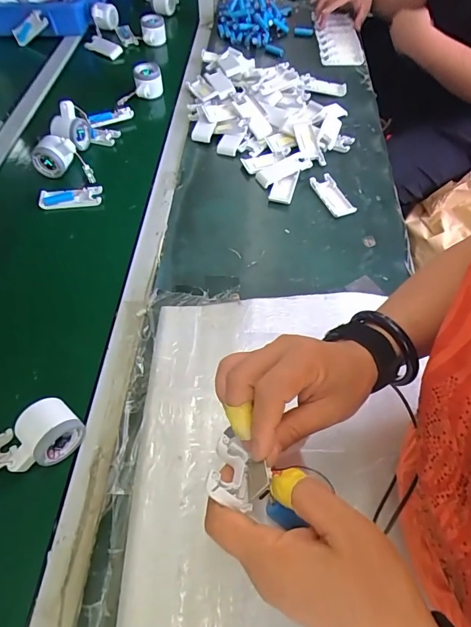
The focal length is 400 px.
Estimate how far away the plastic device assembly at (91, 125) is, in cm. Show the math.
Edge pixels: (50, 125), (121, 132)
Physical size ≈ 14.2 cm
Size in pixels = √((121 - 50)² + (132 - 125)²) = 71 px
Depth = focal length · physical size / size in pixels = 400 · 14.2 / 71 = 80.0 cm
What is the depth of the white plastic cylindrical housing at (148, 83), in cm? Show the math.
Edge pixels: (148, 62), (148, 100)
Physical size ≈ 8.4 cm
Size in pixels = 100 - 62 = 38 px
Depth = focal length · physical size / size in pixels = 400 · 8.4 / 38 = 88.4 cm
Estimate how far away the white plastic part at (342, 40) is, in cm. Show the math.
Edge pixels: (337, 13), (337, 66)
Physical size ≈ 14.1 cm
Size in pixels = 66 - 13 = 53 px
Depth = focal length · physical size / size in pixels = 400 · 14.1 / 53 = 106.4 cm
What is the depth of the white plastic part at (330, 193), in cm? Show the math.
Edge pixels: (313, 176), (344, 216)
Physical size ≈ 9.2 cm
Size in pixels = √((344 - 313)² + (216 - 176)²) = 51 px
Depth = focal length · physical size / size in pixels = 400 · 9.2 / 51 = 72.2 cm
